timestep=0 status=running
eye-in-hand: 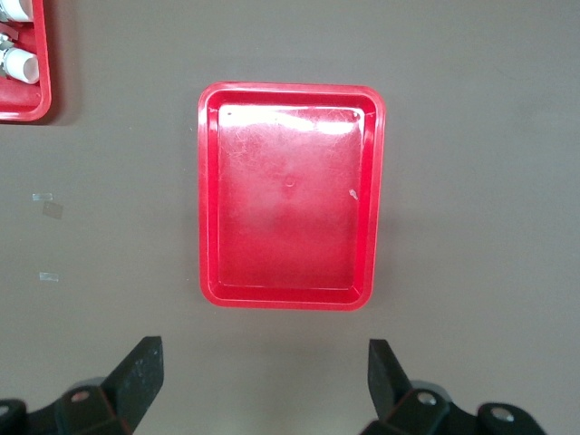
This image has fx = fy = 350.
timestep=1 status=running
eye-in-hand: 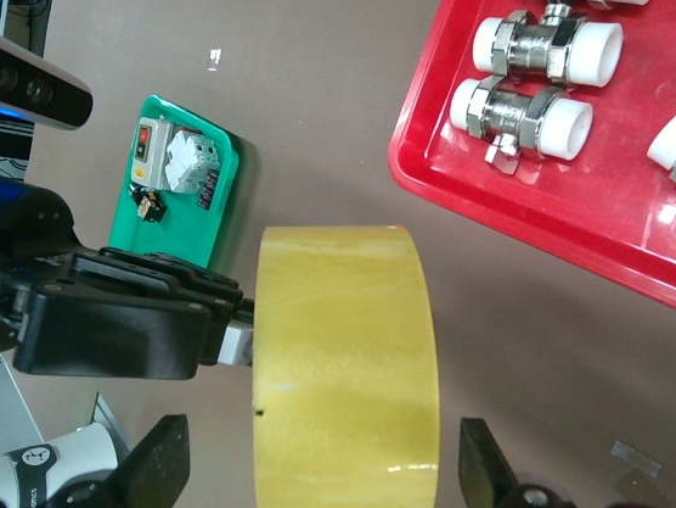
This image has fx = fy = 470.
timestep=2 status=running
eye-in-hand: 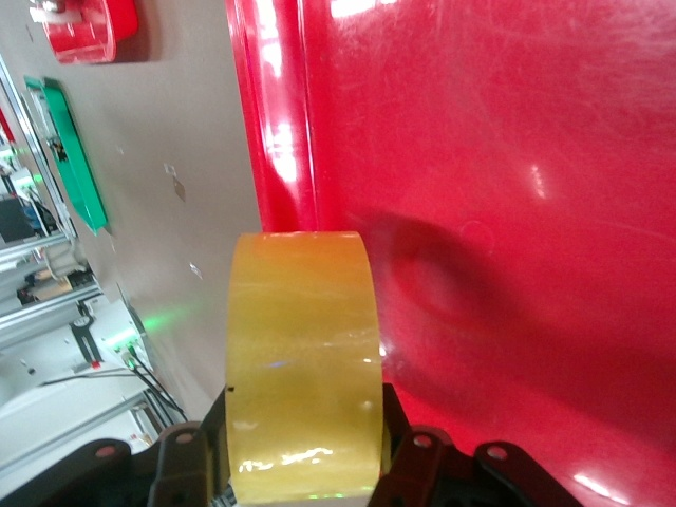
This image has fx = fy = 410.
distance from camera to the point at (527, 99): 14 cm
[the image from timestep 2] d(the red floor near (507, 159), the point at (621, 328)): 7 cm
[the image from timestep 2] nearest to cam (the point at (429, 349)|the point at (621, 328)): the point at (621, 328)
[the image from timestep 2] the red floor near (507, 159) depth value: 15 cm
